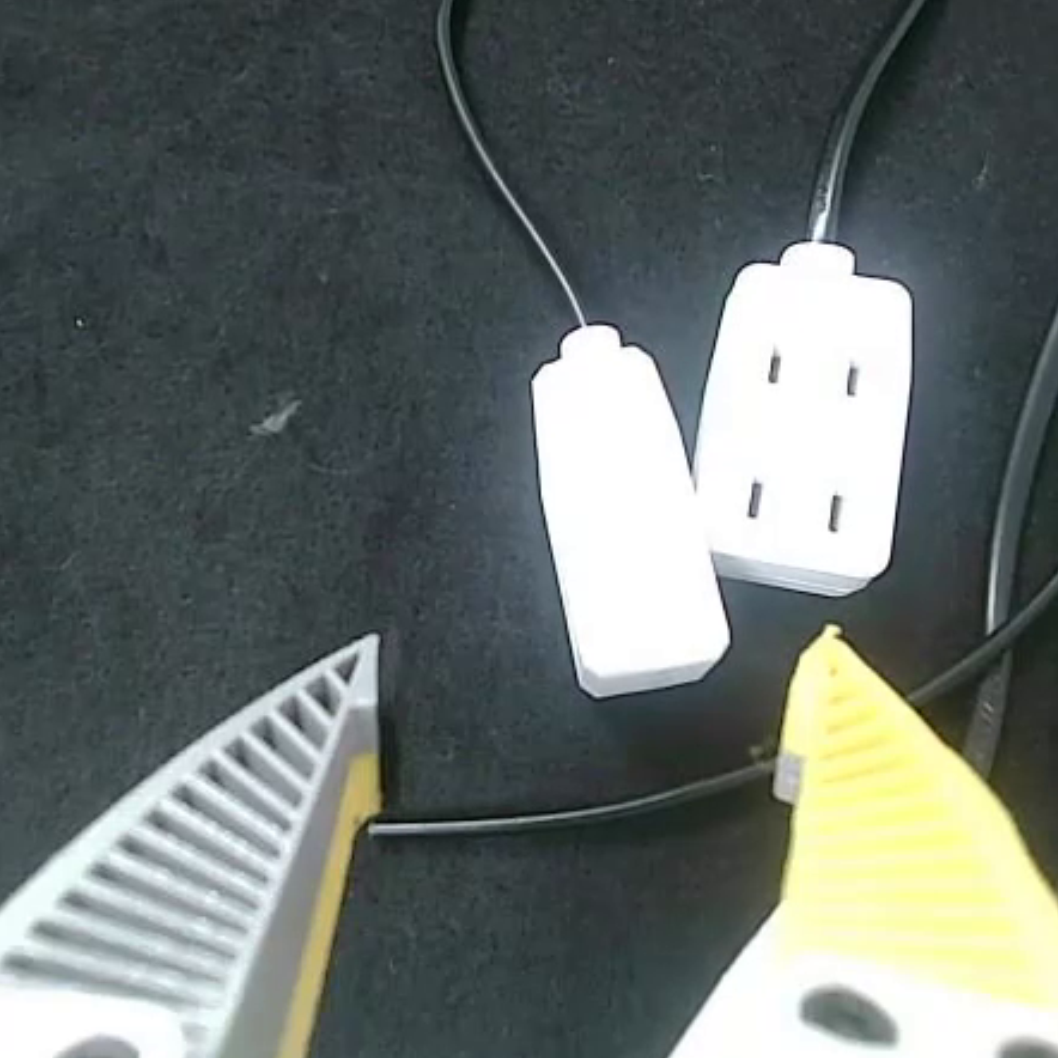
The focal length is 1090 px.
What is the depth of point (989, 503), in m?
0.174
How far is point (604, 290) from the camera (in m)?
0.186
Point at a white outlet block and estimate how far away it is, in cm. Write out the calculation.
Pixel: (805, 400)
Endpoints: (783, 584), (824, 244)
Apparent span = √((824 - 783)² + (584 - 244)²) = 342 px
True span ≈ 5.5 cm
Depth = focal length · true span / apparent span = 1090 · 5.5 / 342 = 17.5 cm
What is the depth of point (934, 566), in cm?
17.2
